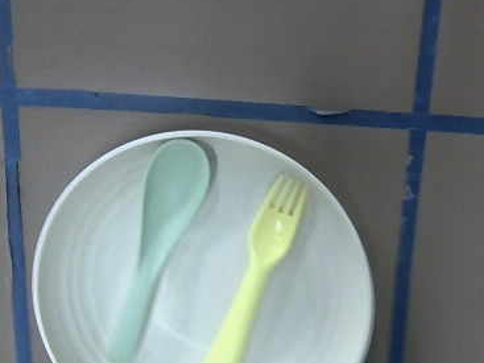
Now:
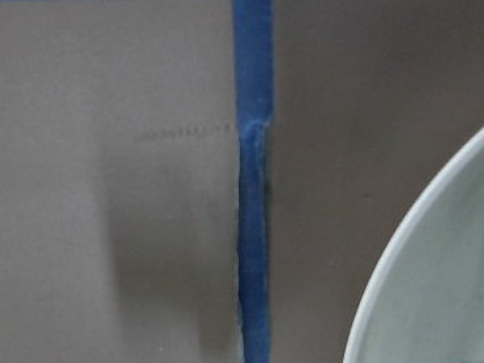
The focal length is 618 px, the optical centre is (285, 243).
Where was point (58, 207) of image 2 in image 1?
out of view
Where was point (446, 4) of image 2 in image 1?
[95, 114]
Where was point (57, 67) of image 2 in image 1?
out of view
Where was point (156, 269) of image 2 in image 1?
out of view
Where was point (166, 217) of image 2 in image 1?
out of view
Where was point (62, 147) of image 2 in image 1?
out of view
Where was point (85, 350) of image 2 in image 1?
out of view
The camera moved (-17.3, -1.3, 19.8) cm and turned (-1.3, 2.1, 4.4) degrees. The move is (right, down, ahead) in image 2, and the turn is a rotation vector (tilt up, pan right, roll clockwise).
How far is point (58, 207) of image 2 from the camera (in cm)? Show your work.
In image 1: out of view, so can't triangulate
Depth by eye ≈ 16.8 cm
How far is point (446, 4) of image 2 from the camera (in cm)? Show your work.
In image 1: (95, 114)
Lens distortion: small
Corrected for the turn = (95, 114) rotated by (1.3, -2.1, -4.4) degrees = (59, 114)
Disparity in x = 59 − 446 = -387 px
Pixels from centre = 59 − 285 = -226 px
Depth = (focal length × move right − pixels from centre × move ahead) ÷ disparity = (618 × (-17.3) − (-226) × 19.8) ÷ (-387) = (-10691.4 − (-4474.8)) ÷ (-387) = -6216.6 ÷ (-387) = 16.1 cm
